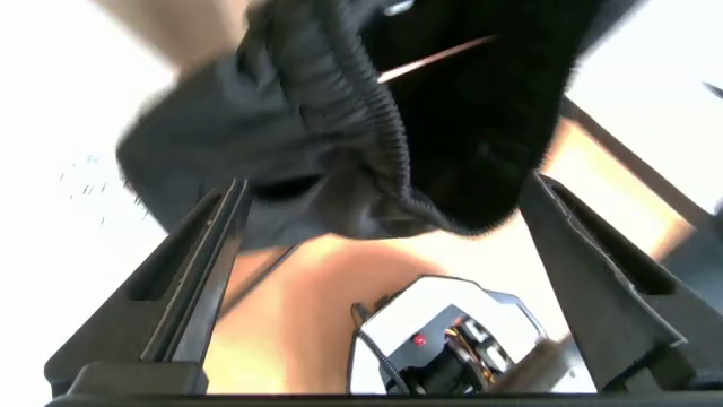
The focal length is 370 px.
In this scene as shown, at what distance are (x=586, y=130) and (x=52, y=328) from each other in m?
1.732

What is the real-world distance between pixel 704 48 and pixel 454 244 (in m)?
0.909

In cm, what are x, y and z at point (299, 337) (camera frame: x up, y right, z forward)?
(-44.6, -19.5, 123.8)

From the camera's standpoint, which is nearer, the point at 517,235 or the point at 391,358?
the point at 391,358

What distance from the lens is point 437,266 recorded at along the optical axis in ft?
4.403

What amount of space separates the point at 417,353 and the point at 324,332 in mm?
355

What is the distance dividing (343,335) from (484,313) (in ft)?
1.537

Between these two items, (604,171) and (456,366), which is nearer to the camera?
(456,366)

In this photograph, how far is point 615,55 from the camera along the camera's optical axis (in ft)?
4.001

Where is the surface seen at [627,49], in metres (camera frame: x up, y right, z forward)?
(0.497, 0.863, 1.176)

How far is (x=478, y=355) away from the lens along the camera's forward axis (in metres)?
1.047

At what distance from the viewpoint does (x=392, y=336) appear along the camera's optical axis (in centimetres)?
103.4

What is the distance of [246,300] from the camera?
4.157ft

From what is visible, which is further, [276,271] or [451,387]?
[276,271]

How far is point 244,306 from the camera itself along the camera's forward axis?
4.133 feet

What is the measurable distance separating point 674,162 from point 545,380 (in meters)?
1.338

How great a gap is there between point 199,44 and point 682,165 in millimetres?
1581

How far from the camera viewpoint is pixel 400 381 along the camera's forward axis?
39.60 inches

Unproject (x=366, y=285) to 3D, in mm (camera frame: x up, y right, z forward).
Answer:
(-285, 29, 1302)

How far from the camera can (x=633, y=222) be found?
1418mm

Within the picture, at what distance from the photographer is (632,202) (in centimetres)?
144.0
